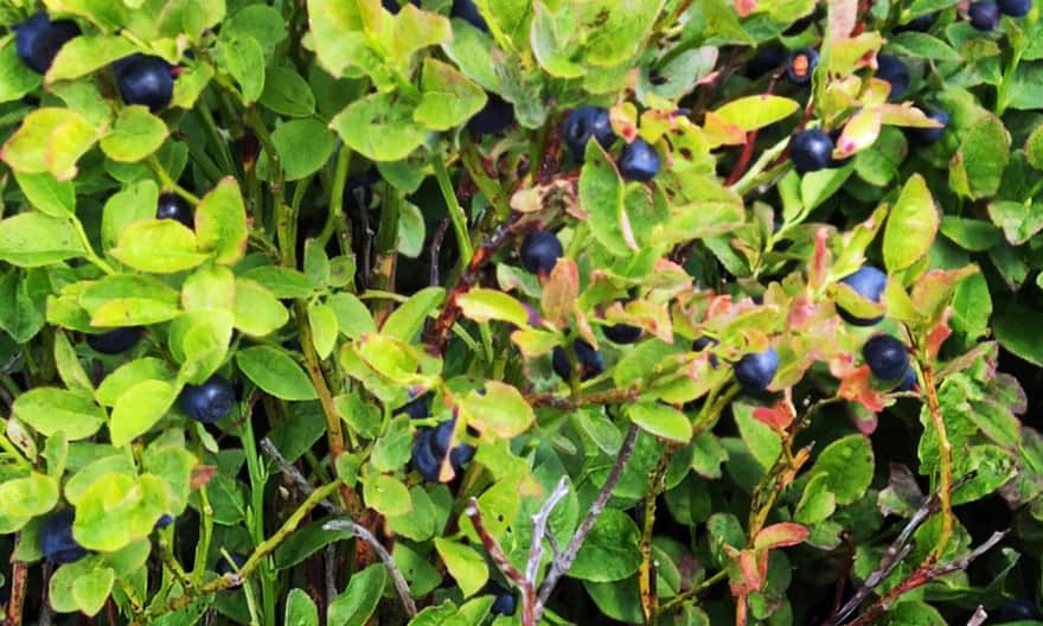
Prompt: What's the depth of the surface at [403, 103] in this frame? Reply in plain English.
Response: The camera sees the surface at [403, 103] at a depth of 11.2 inches.

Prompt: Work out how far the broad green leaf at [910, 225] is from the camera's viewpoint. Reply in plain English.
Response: Seen from the camera, the broad green leaf at [910, 225] lies at a depth of 11.7 inches.

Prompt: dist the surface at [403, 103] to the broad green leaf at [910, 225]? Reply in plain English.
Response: The straight-line distance between the surface at [403, 103] and the broad green leaf at [910, 225] is 3.2 inches.

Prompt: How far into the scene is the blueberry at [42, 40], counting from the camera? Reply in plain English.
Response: The camera sees the blueberry at [42, 40] at a depth of 11.5 inches.

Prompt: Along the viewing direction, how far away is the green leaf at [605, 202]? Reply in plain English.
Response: The distance from the camera to the green leaf at [605, 202] is 11.0 inches.

